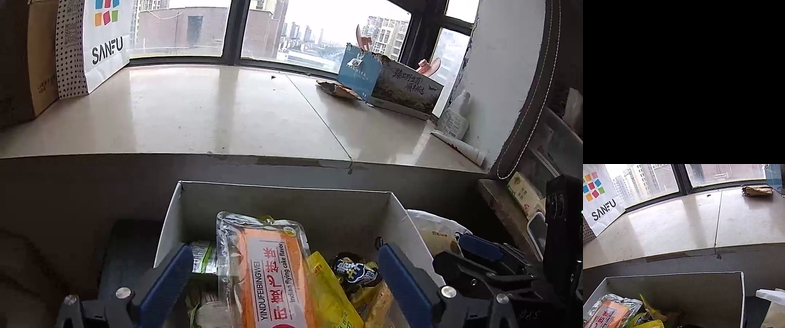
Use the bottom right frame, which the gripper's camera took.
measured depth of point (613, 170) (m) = 0.820
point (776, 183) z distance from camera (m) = 0.499
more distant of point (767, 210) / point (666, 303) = point (767, 210)
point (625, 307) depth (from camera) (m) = 0.216
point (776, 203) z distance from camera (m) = 0.402
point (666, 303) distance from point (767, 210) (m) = 0.329
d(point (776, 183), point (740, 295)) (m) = 0.486
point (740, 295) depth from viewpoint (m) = 0.227
